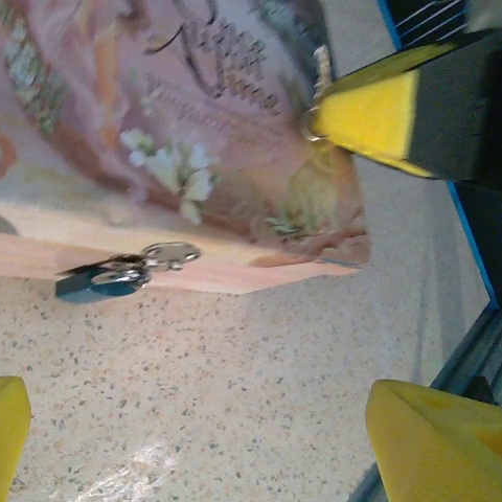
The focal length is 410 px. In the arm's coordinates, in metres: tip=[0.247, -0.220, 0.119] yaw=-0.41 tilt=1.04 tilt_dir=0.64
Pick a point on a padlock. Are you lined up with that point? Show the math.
Padlock: pixel (103, 280)
Where the gripper would land if lowered straight down: (35, 403)
Offset right in the image ≈ 0.003 m
Offset up in the image ≈ 0.043 m
Image right, in the arm's axes = (cos(yaw), sin(yaw)) = (cos(-0.41), sin(-0.41)) = (0.917, -0.399)
Image up, in the arm's axes = (-sin(yaw), cos(yaw)) = (0.399, 0.917)
Move = offset right × image right + offset up × image up = 0.003 × (0.917, -0.399) + 0.043 × (0.399, 0.917) = (0.020, 0.038) m
New position = tip + move = (0.247, -0.220) + (0.020, 0.038) = (0.267, -0.182) m
Distance to move = √(0.020² + 0.038²) = 0.043 m
Lined up (within 0.02 m)? 0.043 ≥ 0.02, so no
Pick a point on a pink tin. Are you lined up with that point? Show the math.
Pink tin: pixel (170, 126)
Where the gripper would land if lowered straight down: (35, 403)
Offset right in the image ≈ 0.003 m
Offset up in the image ≈ 0.090 m
Image right, in the arm's axes = (cos(yaw), sin(yaw)) = (cos(-0.41), sin(-0.41)) = (0.917, -0.399)
Image up, in the arm's axes = (-sin(yaw), cos(yaw)) = (0.399, 0.917)
Move = offset right × image right + offset up × image up = 0.003 × (0.917, -0.399) + 0.090 × (0.399, 0.917) = (0.039, 0.081) m
New position = tip + move = (0.247, -0.220) + (0.039, 0.081) = (0.286, -0.139) m
Distance to move = √(0.039² + 0.081²) = 0.090 m
Lined up (within 0.02 m)? 0.090 ≥ 0.02, so no
